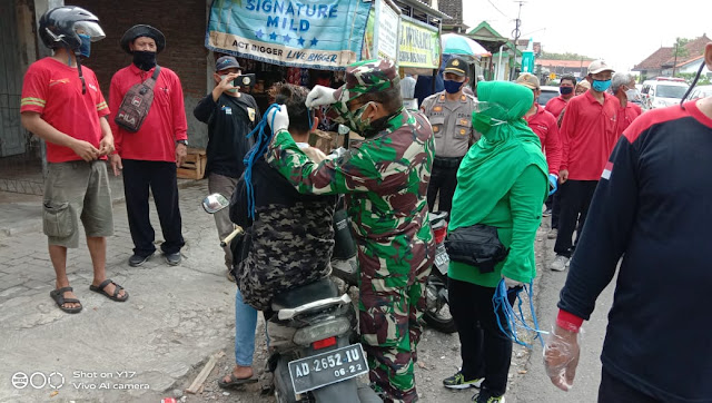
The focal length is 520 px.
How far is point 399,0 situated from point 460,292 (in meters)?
6.32

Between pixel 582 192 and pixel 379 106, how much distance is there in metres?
4.39

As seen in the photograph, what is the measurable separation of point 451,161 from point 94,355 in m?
3.73

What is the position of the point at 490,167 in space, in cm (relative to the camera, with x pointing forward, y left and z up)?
(290, -75, 19)

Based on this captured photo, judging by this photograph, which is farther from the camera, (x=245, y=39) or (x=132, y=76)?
(x=245, y=39)

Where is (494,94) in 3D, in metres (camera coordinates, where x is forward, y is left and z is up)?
(2.96, -0.79, 0.62)

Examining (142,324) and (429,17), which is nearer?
(142,324)

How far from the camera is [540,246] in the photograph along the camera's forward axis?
698 centimetres

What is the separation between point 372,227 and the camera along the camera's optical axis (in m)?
2.53

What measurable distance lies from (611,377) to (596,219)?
538mm

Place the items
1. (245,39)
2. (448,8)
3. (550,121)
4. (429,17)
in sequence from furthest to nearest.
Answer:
(448,8) → (429,17) → (245,39) → (550,121)

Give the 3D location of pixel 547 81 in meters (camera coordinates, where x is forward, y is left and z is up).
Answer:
(36.56, -13.61, 8.48)

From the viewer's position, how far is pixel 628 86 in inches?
253

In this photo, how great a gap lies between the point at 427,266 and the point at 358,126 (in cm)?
84

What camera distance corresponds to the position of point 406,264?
2564 millimetres

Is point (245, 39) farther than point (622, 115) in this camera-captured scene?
Yes

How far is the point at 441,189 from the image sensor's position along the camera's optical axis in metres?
5.67

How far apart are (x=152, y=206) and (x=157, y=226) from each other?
802 millimetres

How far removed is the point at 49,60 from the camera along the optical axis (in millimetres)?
3611

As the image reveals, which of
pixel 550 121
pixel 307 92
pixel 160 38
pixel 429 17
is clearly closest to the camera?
pixel 307 92

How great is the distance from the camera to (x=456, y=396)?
3471mm

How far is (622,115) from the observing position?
623 centimetres

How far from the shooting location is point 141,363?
341 centimetres
